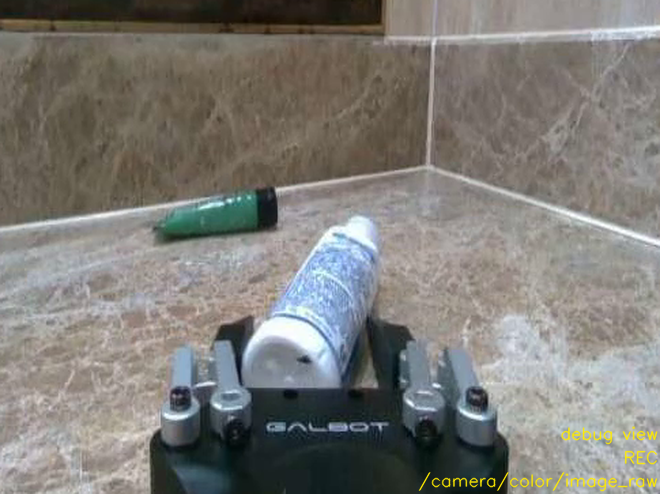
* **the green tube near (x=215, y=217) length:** 3.8in
